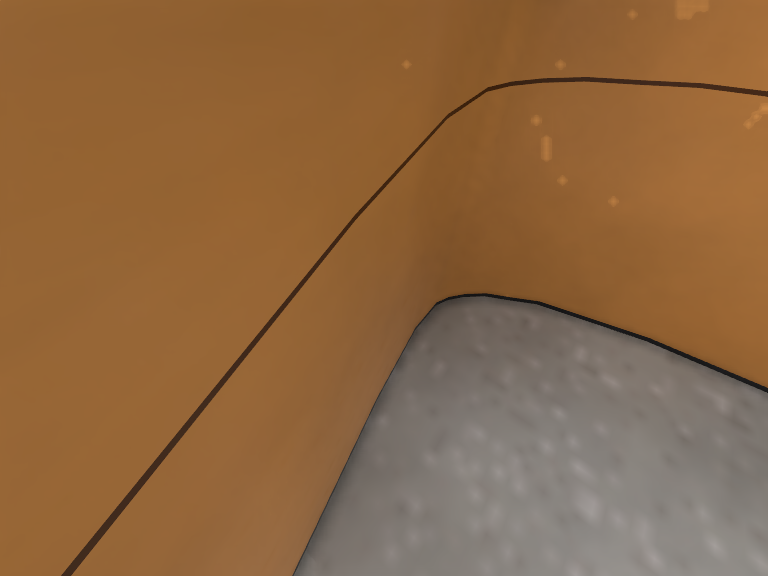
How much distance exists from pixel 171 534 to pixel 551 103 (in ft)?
2.562

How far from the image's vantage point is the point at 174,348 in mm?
156

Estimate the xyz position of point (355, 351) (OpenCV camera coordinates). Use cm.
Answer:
(-4.7, 10.4, 47.2)

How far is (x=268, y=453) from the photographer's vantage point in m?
0.306

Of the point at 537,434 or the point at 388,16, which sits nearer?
the point at 388,16

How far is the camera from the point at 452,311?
1.025m

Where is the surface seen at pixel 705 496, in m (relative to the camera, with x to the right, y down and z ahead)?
(0.783, 0.508, 0.703)

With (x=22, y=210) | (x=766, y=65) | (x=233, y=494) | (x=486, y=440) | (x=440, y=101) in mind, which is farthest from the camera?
(x=486, y=440)

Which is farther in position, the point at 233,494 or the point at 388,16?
the point at 233,494

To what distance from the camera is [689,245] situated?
681 mm

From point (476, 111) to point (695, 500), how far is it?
103.2 cm

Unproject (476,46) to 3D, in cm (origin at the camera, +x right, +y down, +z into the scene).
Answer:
(12.9, -33.6, 40.1)

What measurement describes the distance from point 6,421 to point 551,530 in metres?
0.927

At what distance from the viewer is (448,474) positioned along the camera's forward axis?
737 millimetres

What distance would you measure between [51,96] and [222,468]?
25.7 centimetres

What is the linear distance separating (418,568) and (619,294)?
895 mm

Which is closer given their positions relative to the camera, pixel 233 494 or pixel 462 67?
pixel 233 494

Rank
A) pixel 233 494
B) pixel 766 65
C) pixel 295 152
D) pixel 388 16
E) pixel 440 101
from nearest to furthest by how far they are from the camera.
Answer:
1. pixel 295 152
2. pixel 388 16
3. pixel 233 494
4. pixel 440 101
5. pixel 766 65

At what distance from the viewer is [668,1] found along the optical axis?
0.425 metres

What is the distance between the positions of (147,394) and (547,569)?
88.1cm

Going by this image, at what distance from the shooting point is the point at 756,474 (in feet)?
2.386

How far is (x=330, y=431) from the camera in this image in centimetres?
50.0

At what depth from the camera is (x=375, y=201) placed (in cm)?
32.9
